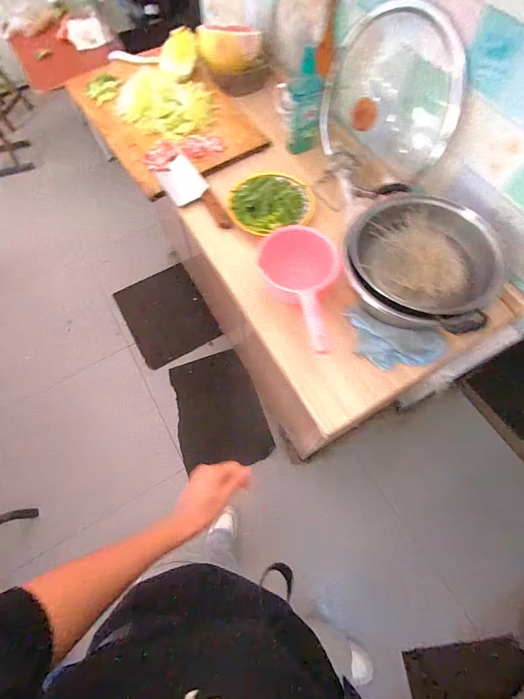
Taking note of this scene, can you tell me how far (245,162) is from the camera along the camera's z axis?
2.780ft

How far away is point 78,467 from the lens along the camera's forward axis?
158.3 centimetres

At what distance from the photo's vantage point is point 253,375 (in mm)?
1377

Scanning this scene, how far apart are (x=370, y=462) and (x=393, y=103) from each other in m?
1.19

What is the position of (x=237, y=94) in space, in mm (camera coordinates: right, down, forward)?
(-73, -745, 966)

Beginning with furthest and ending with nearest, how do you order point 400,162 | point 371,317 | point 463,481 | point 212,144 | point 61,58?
point 61,58 → point 463,481 → point 212,144 → point 400,162 → point 371,317

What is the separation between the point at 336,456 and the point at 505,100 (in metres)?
1.19

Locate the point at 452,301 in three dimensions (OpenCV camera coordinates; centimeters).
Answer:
(32.8, -8.3, 56.9)

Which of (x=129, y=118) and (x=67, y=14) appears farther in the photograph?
(x=67, y=14)

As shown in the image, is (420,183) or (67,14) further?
(67,14)

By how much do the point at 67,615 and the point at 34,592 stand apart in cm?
4.0

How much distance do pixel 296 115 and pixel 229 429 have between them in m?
1.09

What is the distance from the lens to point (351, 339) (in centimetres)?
64.2

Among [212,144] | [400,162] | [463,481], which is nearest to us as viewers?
[400,162]

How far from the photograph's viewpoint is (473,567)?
1.16 m

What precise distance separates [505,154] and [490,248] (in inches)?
6.14

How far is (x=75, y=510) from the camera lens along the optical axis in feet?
5.08

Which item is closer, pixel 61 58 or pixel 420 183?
pixel 420 183

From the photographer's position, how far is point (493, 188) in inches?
24.03

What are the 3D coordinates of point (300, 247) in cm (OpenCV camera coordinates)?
(7.7, -20.6, 66.7)

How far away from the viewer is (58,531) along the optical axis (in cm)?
148.9

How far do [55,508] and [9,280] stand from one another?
1.14 metres

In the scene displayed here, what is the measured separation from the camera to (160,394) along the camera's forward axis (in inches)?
55.01
